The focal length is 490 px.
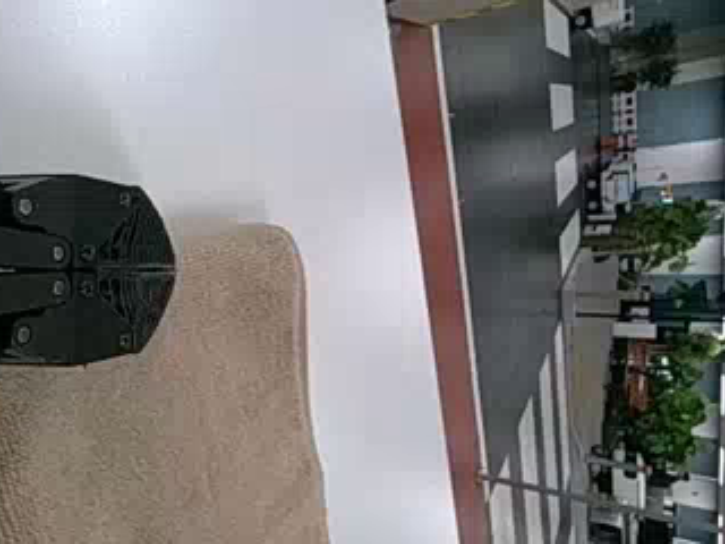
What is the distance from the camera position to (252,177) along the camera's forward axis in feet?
1.009

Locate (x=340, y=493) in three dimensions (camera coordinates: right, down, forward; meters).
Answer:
(-0.017, 0.173, 0.383)

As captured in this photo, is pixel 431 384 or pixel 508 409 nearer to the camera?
pixel 431 384

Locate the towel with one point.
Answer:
(198, 418)

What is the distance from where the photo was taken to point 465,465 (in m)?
3.301

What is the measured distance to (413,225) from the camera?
0.482 meters

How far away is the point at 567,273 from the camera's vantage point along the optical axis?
6867mm

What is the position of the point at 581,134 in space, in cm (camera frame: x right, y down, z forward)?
(364.0, -229.2, 833.7)

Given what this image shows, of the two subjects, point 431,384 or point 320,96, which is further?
point 431,384

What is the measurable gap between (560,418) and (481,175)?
3870 mm

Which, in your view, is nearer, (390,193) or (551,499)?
(390,193)

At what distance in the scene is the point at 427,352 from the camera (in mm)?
511

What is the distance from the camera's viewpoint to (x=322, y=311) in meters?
0.365

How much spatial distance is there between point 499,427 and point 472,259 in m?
1.410

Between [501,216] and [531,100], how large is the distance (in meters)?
1.748

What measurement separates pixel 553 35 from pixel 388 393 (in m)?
7.130

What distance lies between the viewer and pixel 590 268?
8259 millimetres

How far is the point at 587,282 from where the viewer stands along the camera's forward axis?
316.02 inches
